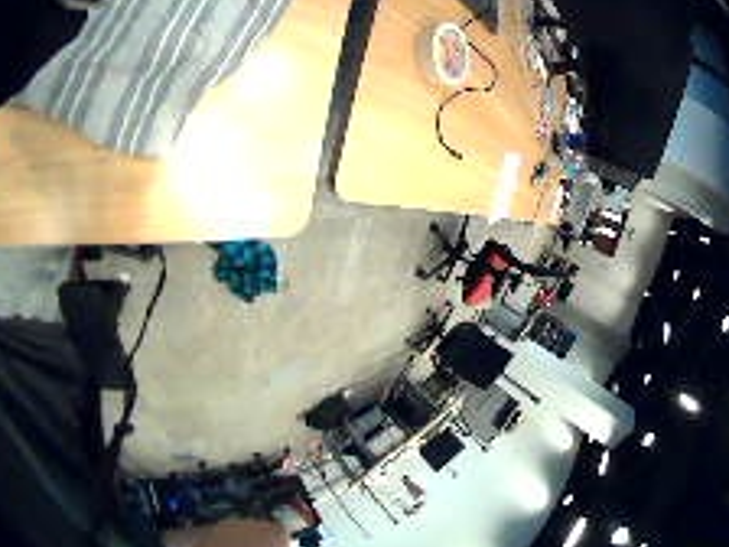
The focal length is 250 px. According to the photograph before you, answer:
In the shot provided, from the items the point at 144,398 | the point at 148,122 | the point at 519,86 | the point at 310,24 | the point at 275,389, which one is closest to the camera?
the point at 148,122

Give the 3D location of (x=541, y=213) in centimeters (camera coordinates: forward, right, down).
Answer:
(125.3, 101.8, -30.3)

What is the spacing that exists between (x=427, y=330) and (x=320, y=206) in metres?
1.963

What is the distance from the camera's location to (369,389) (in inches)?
97.30

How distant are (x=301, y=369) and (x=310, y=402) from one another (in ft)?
1.551

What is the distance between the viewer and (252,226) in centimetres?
24.0

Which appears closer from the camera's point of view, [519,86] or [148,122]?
[148,122]

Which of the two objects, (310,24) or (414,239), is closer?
(310,24)

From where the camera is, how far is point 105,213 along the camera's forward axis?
0.455 ft

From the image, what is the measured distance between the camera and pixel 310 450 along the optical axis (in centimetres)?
239.9

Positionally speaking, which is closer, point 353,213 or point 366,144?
point 366,144

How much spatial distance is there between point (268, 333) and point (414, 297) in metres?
1.290

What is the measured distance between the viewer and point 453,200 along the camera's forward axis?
553mm

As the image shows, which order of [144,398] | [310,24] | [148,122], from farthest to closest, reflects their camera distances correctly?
[144,398] → [310,24] → [148,122]

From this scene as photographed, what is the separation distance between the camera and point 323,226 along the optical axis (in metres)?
1.276

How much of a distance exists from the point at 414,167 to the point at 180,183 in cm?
37.2

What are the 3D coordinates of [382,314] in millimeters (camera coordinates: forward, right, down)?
(1983, 142, 320)

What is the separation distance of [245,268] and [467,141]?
36.81 inches

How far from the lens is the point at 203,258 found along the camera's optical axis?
3.115 ft

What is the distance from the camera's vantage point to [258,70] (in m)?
0.164

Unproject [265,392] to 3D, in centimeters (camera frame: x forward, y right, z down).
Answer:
(155.8, -64.2, 82.8)

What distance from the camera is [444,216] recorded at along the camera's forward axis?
1.960 metres

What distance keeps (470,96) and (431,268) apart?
178.9cm
